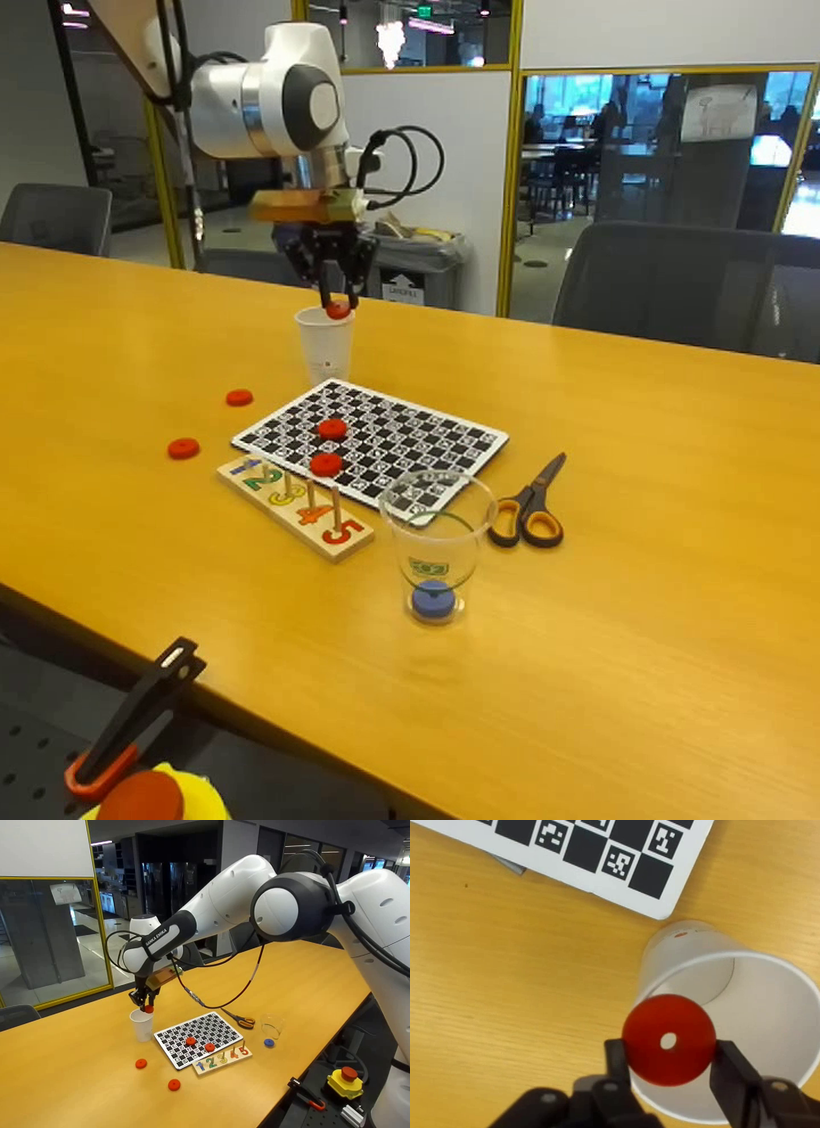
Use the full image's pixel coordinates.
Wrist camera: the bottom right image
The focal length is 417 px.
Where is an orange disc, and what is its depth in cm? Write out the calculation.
Location: (664, 1061)
Opposite edges: (660, 995), (679, 1085)
Apparent size = √((679 - 660)² + (1085 - 995)²) = 92 px
Actual size ≈ 3.7 cm
Distance from the camera = focal length × actual size / apparent size = 417 × 3.7 / 92 = 16.8 cm
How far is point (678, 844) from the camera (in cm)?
23.2
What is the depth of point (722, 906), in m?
0.27
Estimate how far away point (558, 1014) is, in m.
0.30
